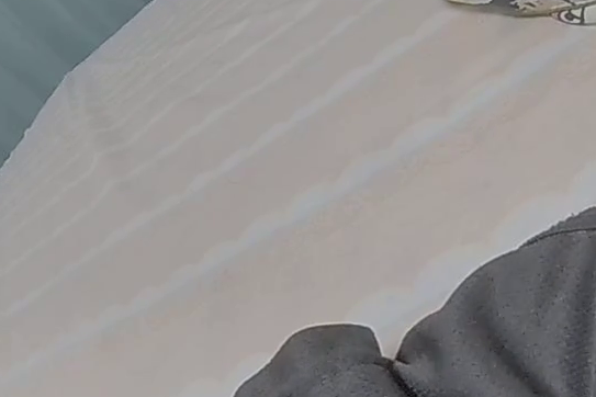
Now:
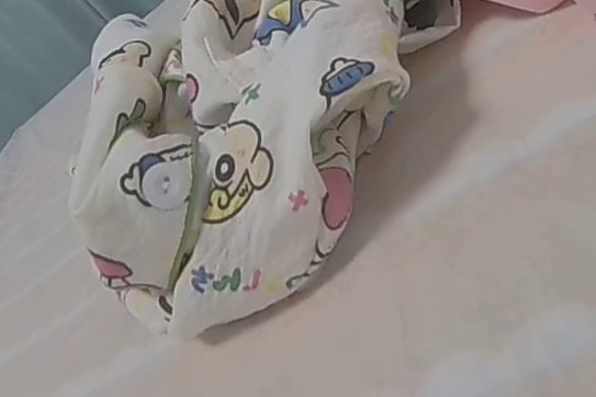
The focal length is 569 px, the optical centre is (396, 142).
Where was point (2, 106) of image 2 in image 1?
[39, 65]
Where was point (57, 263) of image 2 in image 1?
[334, 89]
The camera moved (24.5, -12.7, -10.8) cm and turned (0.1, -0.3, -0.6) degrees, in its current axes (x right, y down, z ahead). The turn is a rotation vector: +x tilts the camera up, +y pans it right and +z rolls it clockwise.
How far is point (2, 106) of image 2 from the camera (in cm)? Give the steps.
Match in image 1: (39, 65)
Lens distortion: too large to triangulate
Depth ≈ 172.2 cm
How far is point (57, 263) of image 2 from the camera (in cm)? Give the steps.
Match in image 1: (334, 89)
Lens distortion: too large to triangulate
Depth ≈ 41.8 cm
